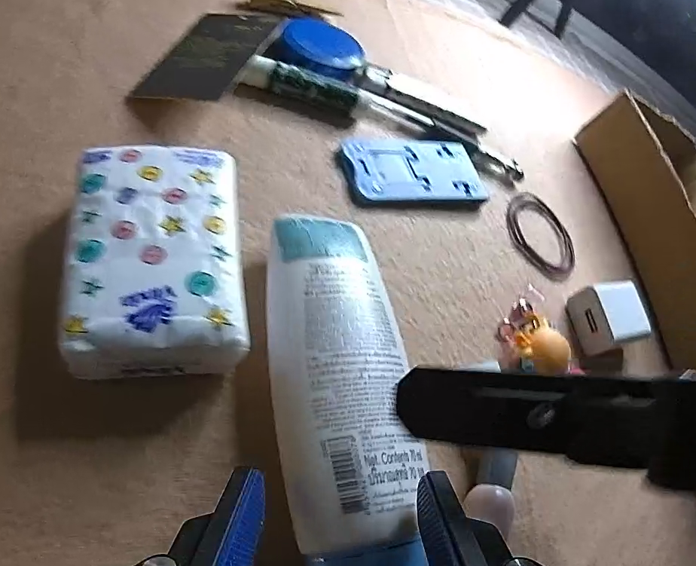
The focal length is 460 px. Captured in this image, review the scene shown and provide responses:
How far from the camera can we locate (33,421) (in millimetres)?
115

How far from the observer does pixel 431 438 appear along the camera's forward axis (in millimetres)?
106

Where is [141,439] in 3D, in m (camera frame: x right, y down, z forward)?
(-0.064, 0.046, 0.127)

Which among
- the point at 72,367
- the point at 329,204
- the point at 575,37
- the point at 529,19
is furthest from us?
the point at 575,37

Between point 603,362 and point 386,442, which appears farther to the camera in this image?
point 603,362

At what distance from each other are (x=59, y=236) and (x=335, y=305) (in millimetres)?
104

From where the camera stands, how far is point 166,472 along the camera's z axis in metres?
0.125

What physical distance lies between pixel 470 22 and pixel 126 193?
376 mm

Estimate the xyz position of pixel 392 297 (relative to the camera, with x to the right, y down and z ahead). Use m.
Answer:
(0.018, 0.006, 0.190)

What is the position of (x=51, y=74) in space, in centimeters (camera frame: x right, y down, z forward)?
(-14.1, -10.8, 17.6)

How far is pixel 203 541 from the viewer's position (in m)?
0.079

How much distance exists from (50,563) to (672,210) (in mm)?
379

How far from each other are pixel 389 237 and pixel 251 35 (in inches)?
5.20

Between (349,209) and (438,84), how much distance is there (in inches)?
5.79

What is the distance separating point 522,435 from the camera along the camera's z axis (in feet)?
0.294

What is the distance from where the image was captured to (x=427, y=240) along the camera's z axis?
0.213m

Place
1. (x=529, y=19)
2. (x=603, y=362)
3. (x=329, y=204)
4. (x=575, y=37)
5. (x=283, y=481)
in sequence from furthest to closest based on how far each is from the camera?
1. (x=575, y=37)
2. (x=529, y=19)
3. (x=603, y=362)
4. (x=329, y=204)
5. (x=283, y=481)

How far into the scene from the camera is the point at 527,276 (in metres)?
0.234

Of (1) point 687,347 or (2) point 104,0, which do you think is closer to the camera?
(2) point 104,0

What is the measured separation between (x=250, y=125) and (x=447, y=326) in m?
0.127

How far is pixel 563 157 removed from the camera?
321mm

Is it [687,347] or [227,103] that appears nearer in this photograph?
[227,103]

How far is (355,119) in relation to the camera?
0.234 m
